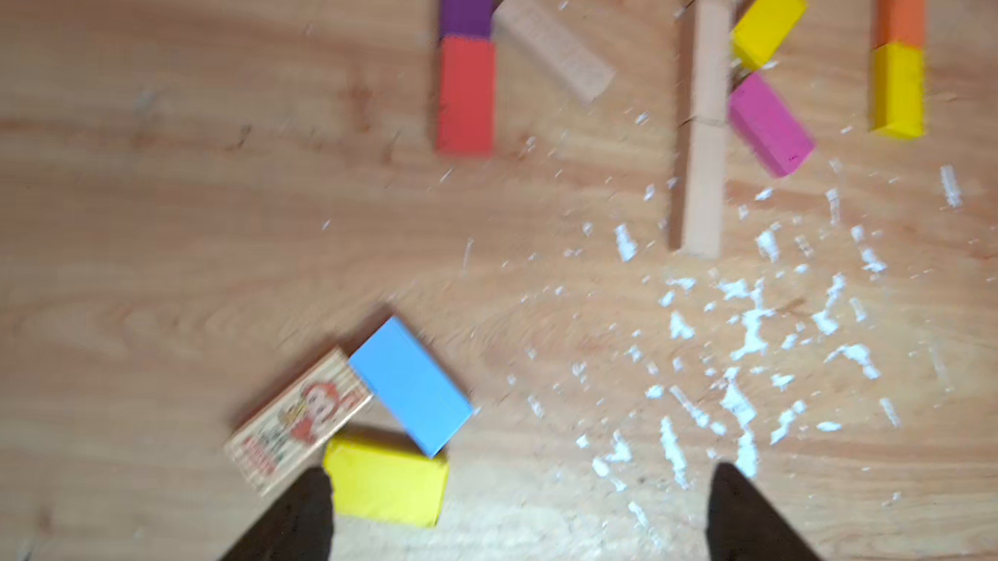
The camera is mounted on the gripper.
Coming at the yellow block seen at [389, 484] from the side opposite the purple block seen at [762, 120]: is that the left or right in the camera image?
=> left
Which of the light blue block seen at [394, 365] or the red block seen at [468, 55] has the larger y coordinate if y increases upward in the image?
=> the red block
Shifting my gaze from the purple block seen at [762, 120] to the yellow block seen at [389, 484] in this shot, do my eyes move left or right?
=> left
